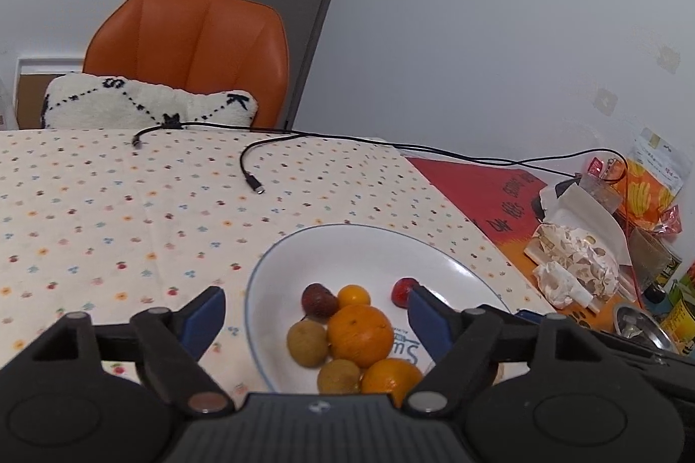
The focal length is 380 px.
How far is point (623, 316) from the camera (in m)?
0.314
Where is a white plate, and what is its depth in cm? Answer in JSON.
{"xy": [362, 250], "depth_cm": 30.8}
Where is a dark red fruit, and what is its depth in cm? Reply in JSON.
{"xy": [320, 299], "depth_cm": 24.7}
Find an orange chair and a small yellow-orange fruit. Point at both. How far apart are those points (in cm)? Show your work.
Orange chair: pixel (191, 44), depth ≈ 79.6 cm
Small yellow-orange fruit: pixel (353, 296), depth ≈ 25.8 cm
Difference across the image ≈ 55.1 cm
Depth difference = 79.6 - 25.8 = 53.8 cm
Total distance = √(difference across the image² + depth difference²) = √(55.1² + 53.8²) = 77.0 cm
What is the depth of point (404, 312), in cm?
28.9
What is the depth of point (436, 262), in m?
0.312
